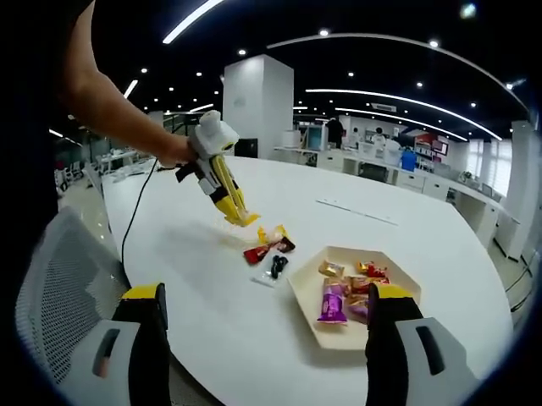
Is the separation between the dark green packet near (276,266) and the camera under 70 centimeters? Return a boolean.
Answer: True
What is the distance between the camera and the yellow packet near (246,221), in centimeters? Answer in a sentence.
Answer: The camera sees the yellow packet near (246,221) at a depth of 34.7 centimeters.
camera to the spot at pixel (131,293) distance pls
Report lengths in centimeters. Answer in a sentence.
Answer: Looking through the camera, the spot at pixel (131,293) is about 7.3 centimeters away.
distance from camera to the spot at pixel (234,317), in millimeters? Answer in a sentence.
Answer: Relative to the camera, the spot at pixel (234,317) sits at a depth of 202 millimeters.
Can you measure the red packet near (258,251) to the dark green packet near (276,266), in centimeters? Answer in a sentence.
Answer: Measured point to point, the red packet near (258,251) and the dark green packet near (276,266) are 5.1 centimeters apart.
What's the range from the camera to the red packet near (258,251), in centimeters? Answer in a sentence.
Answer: The depth of the red packet near (258,251) is 32.2 centimeters.
